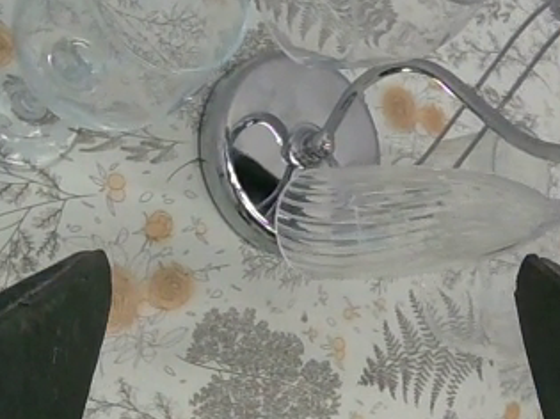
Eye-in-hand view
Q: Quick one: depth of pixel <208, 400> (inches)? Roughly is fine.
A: Around 18 in
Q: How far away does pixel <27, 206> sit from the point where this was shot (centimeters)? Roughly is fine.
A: Around 40 cm
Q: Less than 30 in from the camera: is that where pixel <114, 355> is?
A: Yes
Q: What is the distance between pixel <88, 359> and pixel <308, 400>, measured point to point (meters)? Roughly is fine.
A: Around 0.37 m
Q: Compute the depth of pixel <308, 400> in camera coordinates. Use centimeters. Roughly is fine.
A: Around 49 cm
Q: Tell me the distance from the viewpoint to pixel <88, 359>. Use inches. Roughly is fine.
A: Around 6 in
